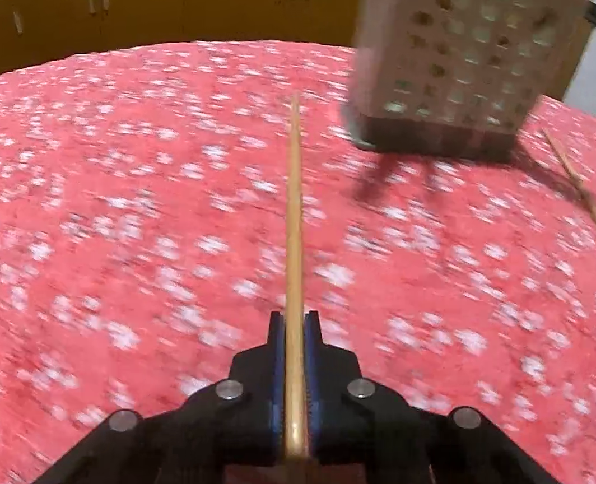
<question>How far off is the red flowered cloth at [72, 237] from whoever took this picture? Report lengths in centimetres. Tell me briefly.</question>
<answer>Its depth is about 14.6 centimeters.</answer>
<question>How far off is the spot at [418, 420] from whoever took this picture? Report lengths in centimetres. Tell me briefly.</question>
<answer>Its depth is about 6.4 centimeters.</answer>
<question>How far off is the spot at [505, 191] from whoever took this picture? Report lengths in centimetres. Tell me briefly.</question>
<answer>Its depth is about 19.8 centimeters.</answer>
<question>How far off is the spot at [552, 209] from whoever took this picture? Report lengths in centimetres. Tell me briefly.</question>
<answer>Its depth is about 19.5 centimeters.</answer>
<question>How far off is the spot at [516, 311] from whoever took this picture? Report lengths in centimetres. Tell me briefly.</question>
<answer>Its depth is about 14.4 centimeters.</answer>
<question>How far off is the spot at [144, 264] from whoever took this picture? Report lengths in centimetres. Tell me briefly.</question>
<answer>Its depth is about 14.2 centimeters.</answer>
<question>What's the camera's distance to the spot at [394, 362]? Report lengths in centimetres. Tell me briefly.</question>
<answer>It's about 12.6 centimeters away.</answer>
